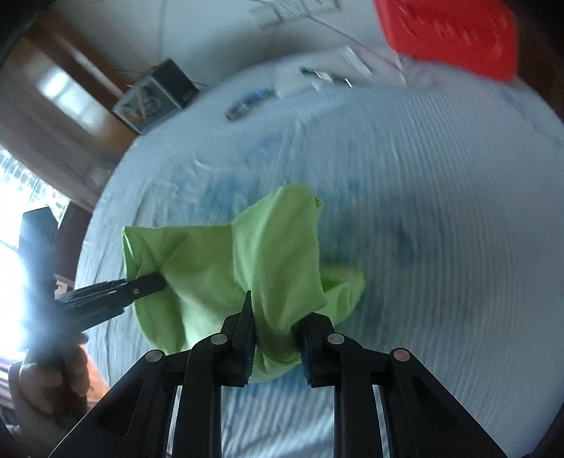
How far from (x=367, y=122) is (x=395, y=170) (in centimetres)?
9.8

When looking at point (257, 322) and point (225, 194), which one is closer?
point (257, 322)

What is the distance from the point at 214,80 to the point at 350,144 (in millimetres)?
666

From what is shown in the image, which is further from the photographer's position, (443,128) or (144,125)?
(144,125)

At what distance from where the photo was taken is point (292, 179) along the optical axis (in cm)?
27.4

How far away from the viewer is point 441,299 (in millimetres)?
155

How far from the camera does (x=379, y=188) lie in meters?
0.22

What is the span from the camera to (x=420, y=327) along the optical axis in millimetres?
154

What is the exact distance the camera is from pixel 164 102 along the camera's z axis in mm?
513

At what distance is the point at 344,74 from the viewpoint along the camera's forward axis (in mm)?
314

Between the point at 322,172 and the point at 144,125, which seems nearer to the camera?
the point at 322,172

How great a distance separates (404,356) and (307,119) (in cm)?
34.6

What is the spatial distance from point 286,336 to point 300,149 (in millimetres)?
268

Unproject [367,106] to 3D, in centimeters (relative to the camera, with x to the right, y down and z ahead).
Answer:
(14.2, -21.0, 27.7)

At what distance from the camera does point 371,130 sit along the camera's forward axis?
25.7 centimetres

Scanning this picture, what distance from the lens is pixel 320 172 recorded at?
263 mm

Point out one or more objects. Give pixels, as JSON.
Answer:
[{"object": "garment", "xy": [246, 260]}]

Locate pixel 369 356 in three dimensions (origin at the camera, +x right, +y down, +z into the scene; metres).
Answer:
(0.034, 0.043, 0.067)
